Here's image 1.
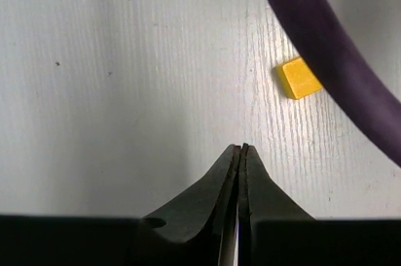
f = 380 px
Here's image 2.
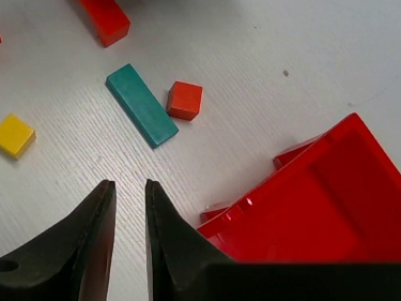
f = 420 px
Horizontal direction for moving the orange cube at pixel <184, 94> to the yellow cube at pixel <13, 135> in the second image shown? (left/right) left
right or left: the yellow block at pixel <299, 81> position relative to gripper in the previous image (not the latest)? right
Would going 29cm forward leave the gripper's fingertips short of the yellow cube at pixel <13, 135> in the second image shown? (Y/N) N
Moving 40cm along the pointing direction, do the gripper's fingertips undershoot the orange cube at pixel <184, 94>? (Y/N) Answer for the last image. N
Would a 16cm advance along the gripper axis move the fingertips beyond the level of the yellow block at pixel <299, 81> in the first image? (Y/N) Y
